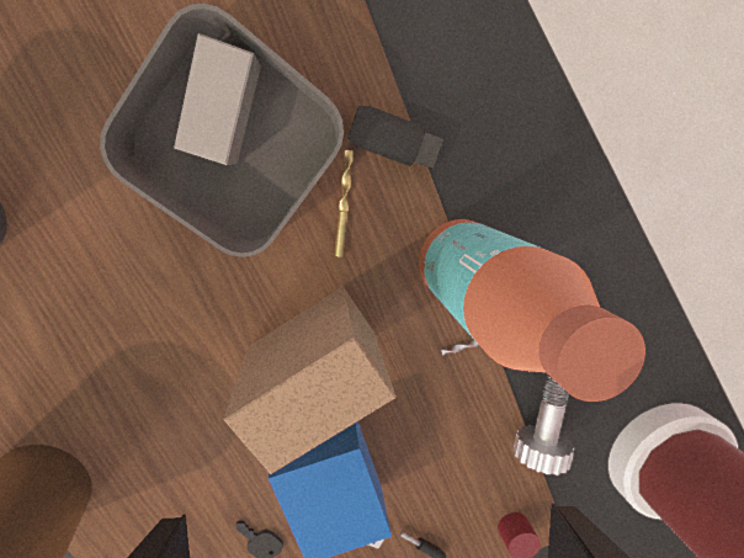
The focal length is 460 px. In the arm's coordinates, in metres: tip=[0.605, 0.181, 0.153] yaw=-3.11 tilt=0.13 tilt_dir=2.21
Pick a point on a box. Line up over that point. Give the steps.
Box: at (308, 382)
Going straight down, the gripper lands at: (346, 380)
Offset right in the picture ≈ -0.018 m
Offset up in the picture ≈ 0.001 m
Picture right, in the arm's axes = (cos(yaw), sin(yaw)) = (cos(-3.11), sin(-3.11)) = (-1.000, -0.032)
Picture up, in the arm's axes = (-sin(yaw), cos(yaw)) = (0.032, -1.000)
Move = offset right × picture right + offset up × picture up = -0.018 × (-1.000, -0.032) + 0.001 × (0.032, -1.000) = (0.018, 0.000) m
Target = tip + move = (0.605, 0.181) + (0.018, 0.000) = (0.623, 0.181) m
Length of the move = √(0.018² + 0.000²) = 0.018 m
Lined up already (within 0.02 m)? 0.018 < 0.02, so yes
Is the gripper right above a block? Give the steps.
Block: at (333, 497)
Going straight down, the gripper lands at: (346, 380)
Offset right in the picture ≈ -0.007 m
Offset up in the picture ≈ -0.101 m
Picture right, in the arm's axes = (cos(yaw), sin(yaw)) = (cos(-3.11), sin(-3.11)) = (-1.000, -0.032)
Picture up, in the arm's axes = (-sin(yaw), cos(yaw)) = (0.032, -1.000)
Move = offset right × picture right + offset up × picture up = -0.007 × (-1.000, -0.032) + (-0.101) × (0.032, -1.000) = (0.004, 0.101) m
Target = tip + move = (0.605, 0.181) + (0.004, 0.101) = (0.609, 0.282) m
Length of the move = √(0.004² + 0.101²) = 0.101 m
Lined up (within 0.02 m)? 0.101 ≥ 0.02, so no
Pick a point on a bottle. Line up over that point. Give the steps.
Bottle: at (531, 309)
Going straight down, the gripper lands at: (346, 380)
Offset right in the picture ≈ 0.066 m
Offset up in the picture ≈ 0.046 m
Picture right, in the arm's axes = (cos(yaw), sin(yaw)) = (cos(-3.11), sin(-3.11)) = (-1.000, -0.032)
Picture up, in the arm's axes = (-sin(yaw), cos(yaw)) = (0.032, -1.000)
Move = offset right × picture right + offset up × picture up = 0.066 × (-1.000, -0.032) + 0.046 × (0.032, -1.000) = (-0.065, -0.048) m
Target = tip + move = (0.605, 0.181) + (-0.065, -0.048) = (0.540, 0.133) m
Length of the move = √((-0.065)² + (-0.048)²) = 0.081 m
Lined up already (within 0.02 m)? 0.081 ≥ 0.02, so no
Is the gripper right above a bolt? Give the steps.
Bolt: at (546, 437)
Going straight down, the gripper lands at: (346, 380)
Offset right in the picture ≈ 0.138 m
Offset up in the picture ≈ -0.084 m
Picture right, in the arm's axes = (cos(yaw), sin(yaw)) = (cos(-3.11), sin(-3.11)) = (-1.000, -0.032)
Picture up, in the arm's axes = (-sin(yaw), cos(yaw)) = (0.032, -1.000)
Move = offset right × picture right + offset up × picture up = 0.138 × (-1.000, -0.032) + (-0.084) × (0.032, -1.000) = (-0.141, 0.080) m
Target = tip + move = (0.605, 0.181) + (-0.141, 0.080) = (0.464, 0.261) m
Length of the move = √((-0.141)² + 0.080²) = 0.162 m
Lined up (within 0.02 m)? 0.162 ≥ 0.02, so no
